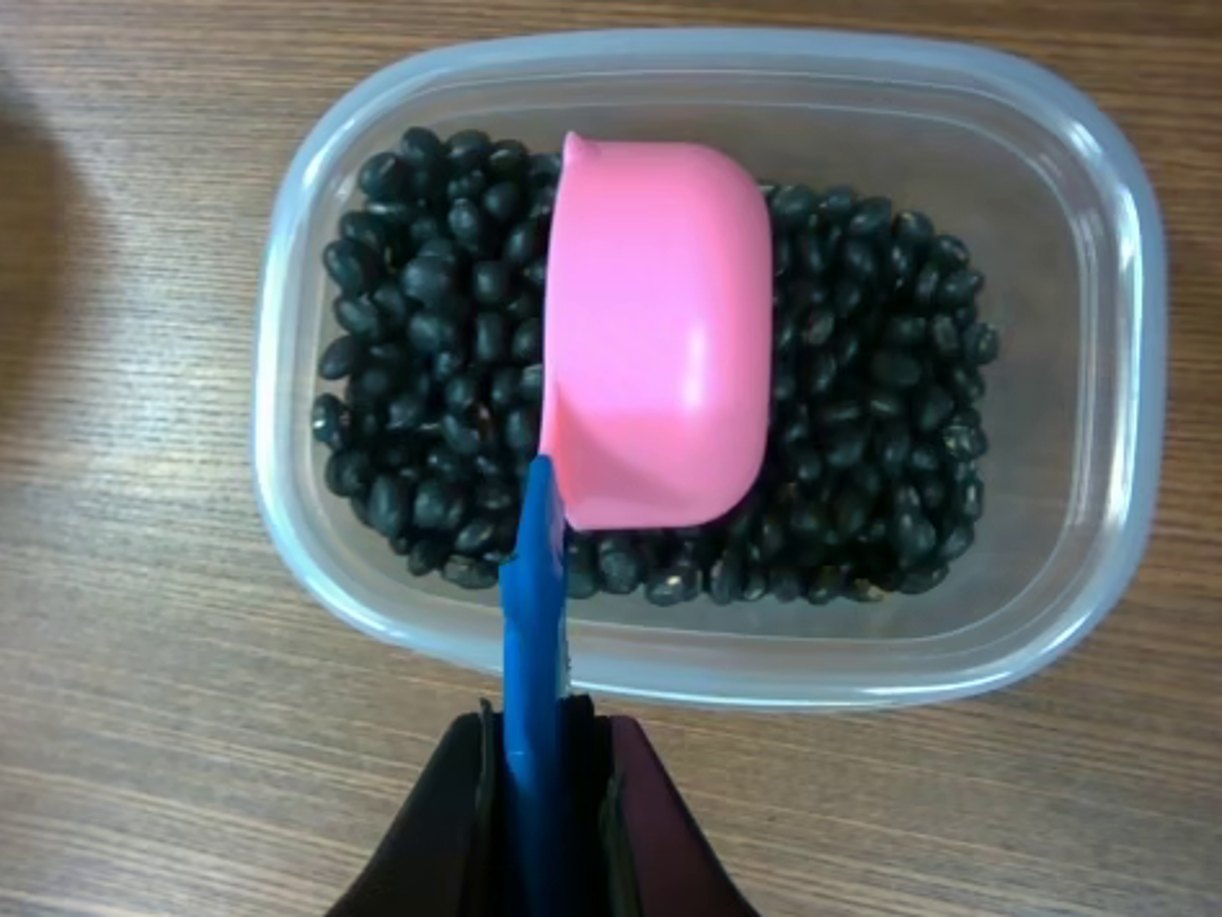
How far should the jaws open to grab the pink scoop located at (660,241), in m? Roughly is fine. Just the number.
0.04
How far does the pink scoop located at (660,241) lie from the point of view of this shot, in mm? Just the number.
130
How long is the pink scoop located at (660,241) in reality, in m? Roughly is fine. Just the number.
0.06
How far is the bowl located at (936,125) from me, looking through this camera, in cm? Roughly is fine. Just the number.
15
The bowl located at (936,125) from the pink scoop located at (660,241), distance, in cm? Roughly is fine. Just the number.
7
